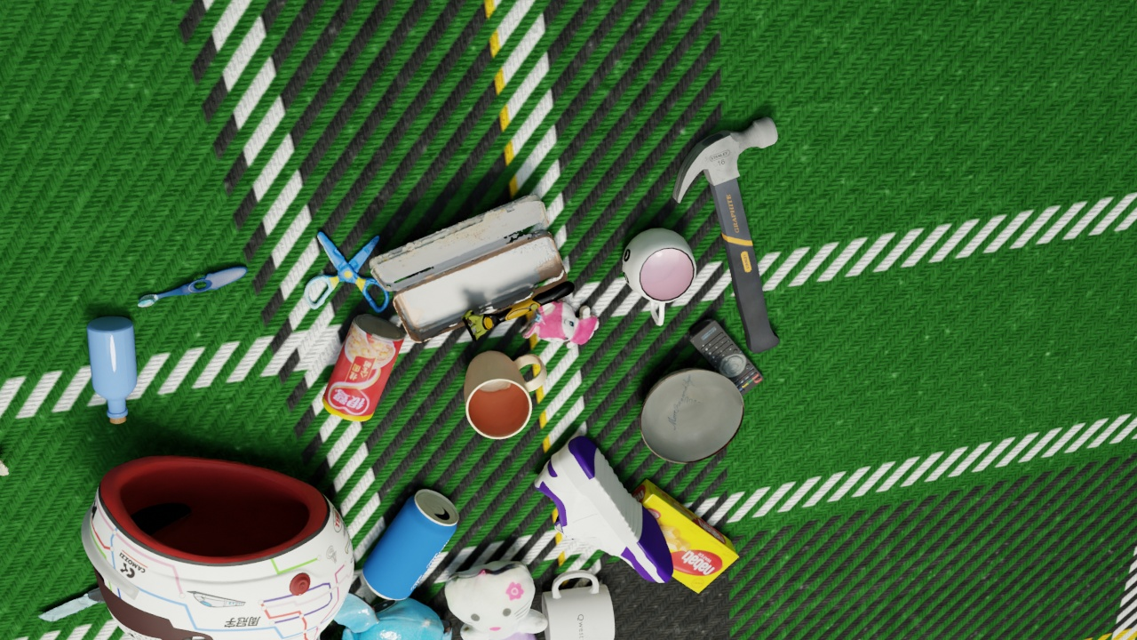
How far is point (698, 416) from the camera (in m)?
1.109
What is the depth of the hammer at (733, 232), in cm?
106.5
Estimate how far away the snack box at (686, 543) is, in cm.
123.8
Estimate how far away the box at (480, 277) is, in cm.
99.1
